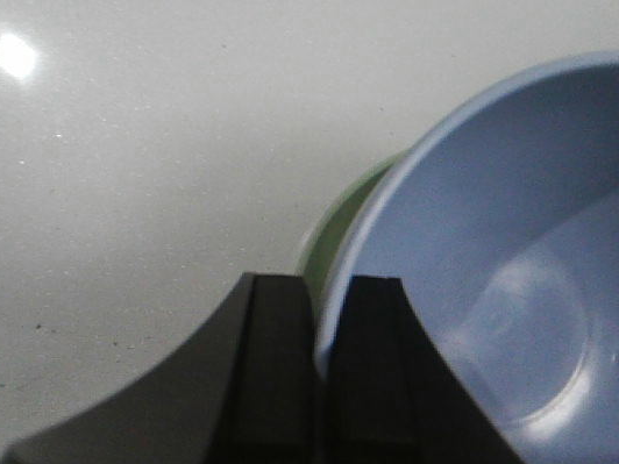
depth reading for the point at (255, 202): 24.7 centimetres
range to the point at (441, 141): 13.4 centimetres
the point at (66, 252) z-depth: 24.2 centimetres
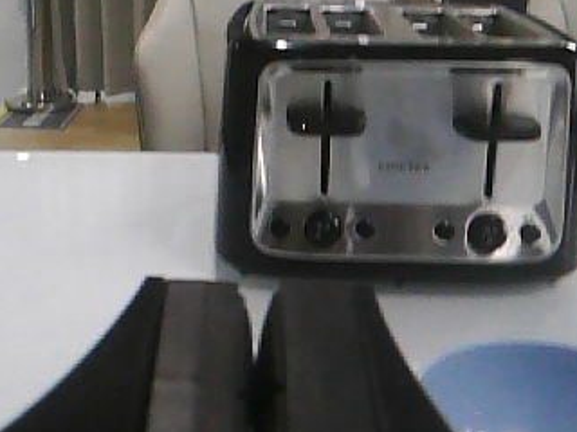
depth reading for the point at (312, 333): 10.3 centimetres
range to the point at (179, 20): 145.9 centimetres
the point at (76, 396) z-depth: 8.6 centimetres
